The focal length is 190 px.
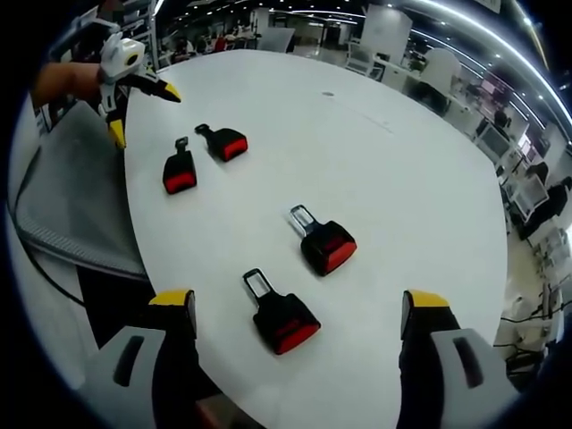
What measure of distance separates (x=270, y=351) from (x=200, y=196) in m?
0.222

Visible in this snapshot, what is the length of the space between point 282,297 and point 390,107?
2.565 feet

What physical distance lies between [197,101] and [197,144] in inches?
10.04

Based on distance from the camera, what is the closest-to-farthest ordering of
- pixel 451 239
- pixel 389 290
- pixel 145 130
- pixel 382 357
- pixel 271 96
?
pixel 382 357 → pixel 389 290 → pixel 451 239 → pixel 145 130 → pixel 271 96

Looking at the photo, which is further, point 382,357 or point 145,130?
point 145,130

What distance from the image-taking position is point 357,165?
0.337 metres

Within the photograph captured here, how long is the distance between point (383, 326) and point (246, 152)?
1.119 feet

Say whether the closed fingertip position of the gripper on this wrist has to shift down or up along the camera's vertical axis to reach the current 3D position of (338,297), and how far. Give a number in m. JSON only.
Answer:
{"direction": "down", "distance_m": 0.028}

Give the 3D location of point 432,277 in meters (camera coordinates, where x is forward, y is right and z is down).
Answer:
(0.212, 0.209, 0.092)

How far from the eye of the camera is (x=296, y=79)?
23.92 inches

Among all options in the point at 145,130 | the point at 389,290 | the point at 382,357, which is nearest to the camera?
the point at 382,357

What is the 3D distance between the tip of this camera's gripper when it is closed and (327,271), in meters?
0.081

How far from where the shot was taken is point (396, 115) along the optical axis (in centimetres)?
55.7

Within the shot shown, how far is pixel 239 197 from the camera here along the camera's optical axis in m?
0.259

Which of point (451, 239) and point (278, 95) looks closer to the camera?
point (451, 239)

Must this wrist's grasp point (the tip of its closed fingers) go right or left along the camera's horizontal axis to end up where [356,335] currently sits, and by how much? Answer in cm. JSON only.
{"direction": "right", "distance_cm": 6.6}

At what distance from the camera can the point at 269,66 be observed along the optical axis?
2.272 feet

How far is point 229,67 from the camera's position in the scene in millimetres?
686

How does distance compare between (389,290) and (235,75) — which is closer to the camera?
(389,290)

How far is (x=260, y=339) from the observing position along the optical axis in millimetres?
157

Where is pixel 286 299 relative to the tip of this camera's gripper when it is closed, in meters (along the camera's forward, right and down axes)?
(0.044, -0.008, 0.019)

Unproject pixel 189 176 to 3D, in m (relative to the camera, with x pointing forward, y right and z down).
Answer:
(0.245, -0.149, -0.057)

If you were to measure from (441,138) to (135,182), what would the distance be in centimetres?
97.4

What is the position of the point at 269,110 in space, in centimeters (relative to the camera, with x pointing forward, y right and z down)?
(43.1, -5.5, -27.0)

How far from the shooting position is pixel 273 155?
0.324m

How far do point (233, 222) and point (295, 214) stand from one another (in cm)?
8.1

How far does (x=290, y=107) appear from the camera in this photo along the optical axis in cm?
45.5
